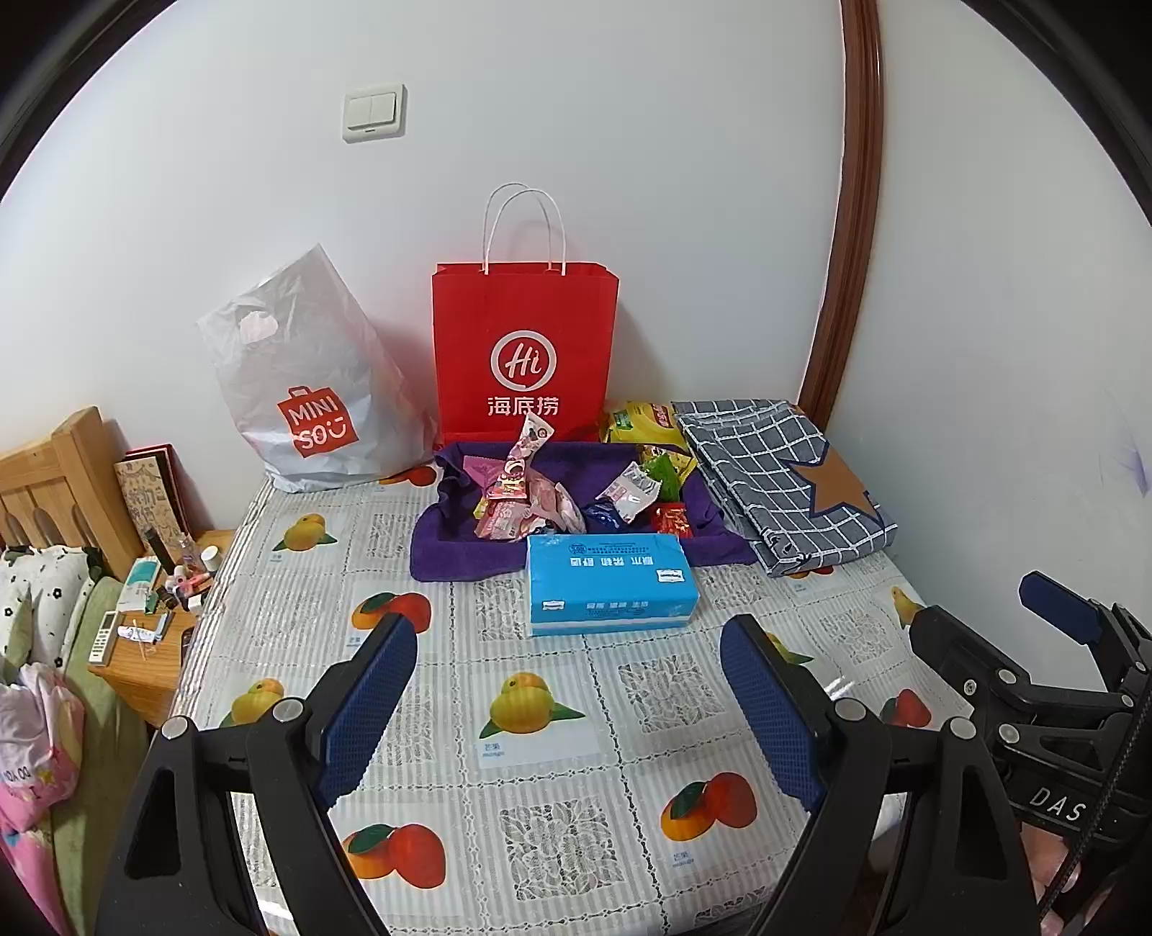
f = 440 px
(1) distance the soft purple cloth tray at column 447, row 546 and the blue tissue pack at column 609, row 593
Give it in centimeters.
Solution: My estimate is 17.3 cm.
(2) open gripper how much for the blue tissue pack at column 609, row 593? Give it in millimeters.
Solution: About 94 mm across.
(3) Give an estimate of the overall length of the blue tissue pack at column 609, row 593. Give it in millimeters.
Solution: I make the blue tissue pack at column 609, row 593 about 153 mm.
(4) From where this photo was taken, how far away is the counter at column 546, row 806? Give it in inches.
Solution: About 10.8 in from the camera.
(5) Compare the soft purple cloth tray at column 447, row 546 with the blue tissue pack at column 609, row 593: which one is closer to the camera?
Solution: It's the blue tissue pack.
